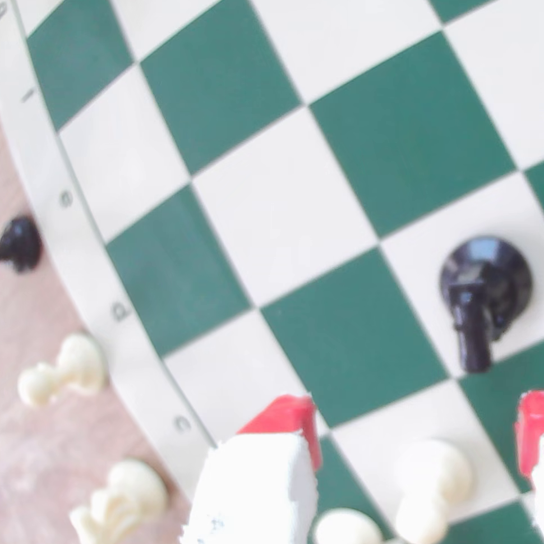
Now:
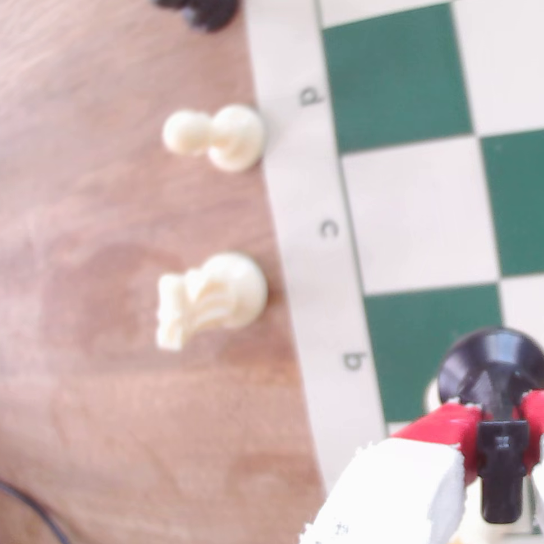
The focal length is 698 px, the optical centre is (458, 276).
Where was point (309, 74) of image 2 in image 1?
[112, 290]
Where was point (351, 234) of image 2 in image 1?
[201, 422]
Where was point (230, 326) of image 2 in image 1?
[148, 520]
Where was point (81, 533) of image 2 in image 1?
out of view
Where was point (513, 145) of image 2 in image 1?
[295, 303]
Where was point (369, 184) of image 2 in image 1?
[196, 376]
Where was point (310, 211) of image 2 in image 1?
[163, 410]
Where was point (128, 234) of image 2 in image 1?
[51, 458]
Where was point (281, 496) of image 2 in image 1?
out of view
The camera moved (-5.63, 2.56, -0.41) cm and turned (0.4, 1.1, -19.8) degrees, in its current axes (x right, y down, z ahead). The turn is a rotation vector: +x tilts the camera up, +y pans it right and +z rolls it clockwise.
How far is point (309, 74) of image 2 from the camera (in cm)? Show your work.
Same point in image 1: (112, 290)
Lens distortion: too large to triangulate
Estimated depth ≈ 17.5 cm
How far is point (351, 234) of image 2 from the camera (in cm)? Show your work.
Same point in image 1: (201, 422)
Lens distortion: too large to triangulate
Estimated depth ≈ 18.0 cm
